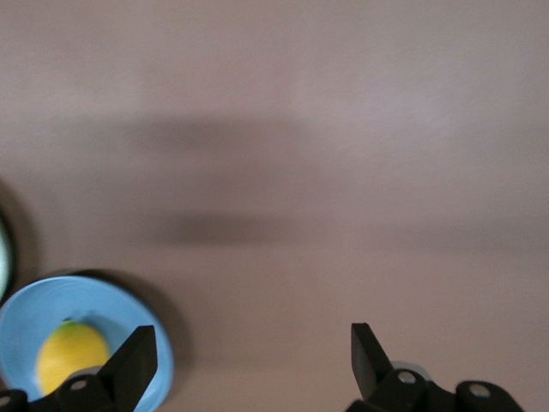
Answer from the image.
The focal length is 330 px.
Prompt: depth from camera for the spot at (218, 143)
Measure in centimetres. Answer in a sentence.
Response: From the lens, the spot at (218, 143) is about 32.9 centimetres away.

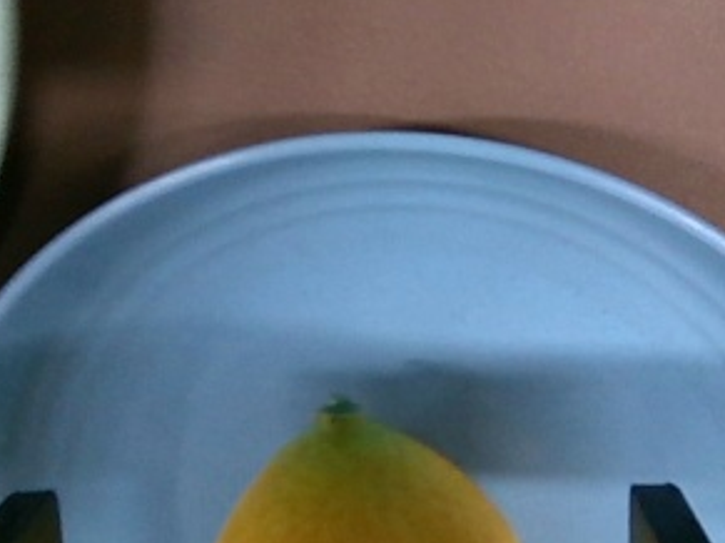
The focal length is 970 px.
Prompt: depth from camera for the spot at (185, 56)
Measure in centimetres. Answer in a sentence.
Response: From the lens, the spot at (185, 56) is about 18.7 centimetres away.

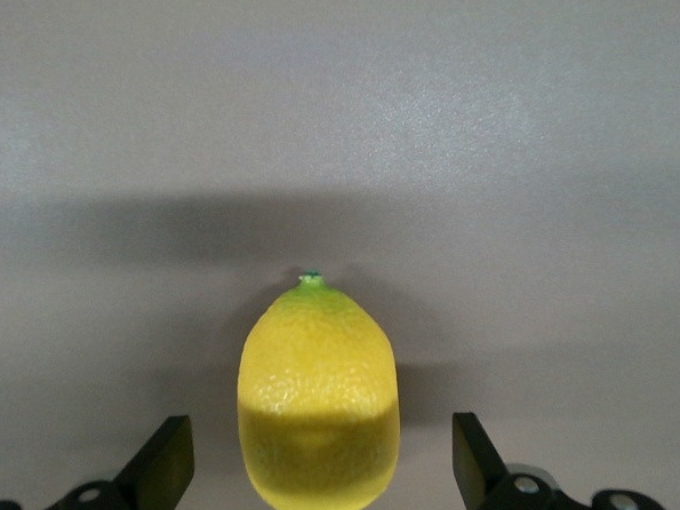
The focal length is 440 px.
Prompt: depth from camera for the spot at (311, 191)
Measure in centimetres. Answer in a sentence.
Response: From the lens, the spot at (311, 191) is about 18.5 centimetres away.

